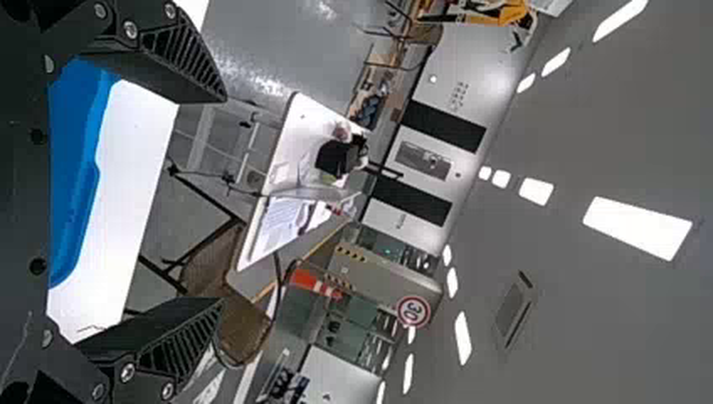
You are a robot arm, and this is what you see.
**Question:** what is distance of the surface at (343, 19) to the camera
**Answer:** 327 centimeters

**Question:** Depth of the surface at (607, 270) from the viewer?
**Answer:** 272 centimeters

**Question:** Is the surface at (296, 364) more distant from the camera than 380 centimeters?
**Answer:** yes

**Question:** The surface at (609, 128) — depth?
**Answer:** 359 centimeters

**Question:** Compute the depth of the surface at (367, 73) in camera coordinates.
**Answer:** 454 centimeters

**Question:** Quick one: depth of the surface at (580, 344)?
**Answer:** 268 centimeters

**Question:** Measure how far the surface at (406, 268) and the surface at (343, 19) are from each other.
**Answer:** 593 centimeters

